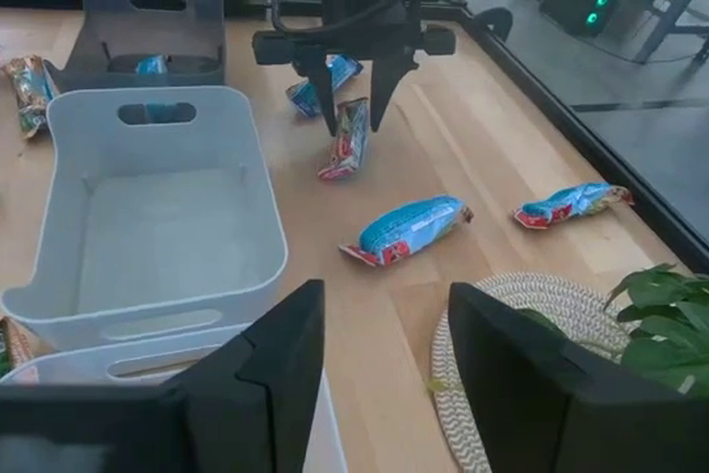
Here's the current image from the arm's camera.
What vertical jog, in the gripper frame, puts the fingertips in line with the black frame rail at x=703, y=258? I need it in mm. 99 millimetres down
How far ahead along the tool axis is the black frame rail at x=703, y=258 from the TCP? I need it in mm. ~261 millimetres
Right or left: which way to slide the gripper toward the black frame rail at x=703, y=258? right
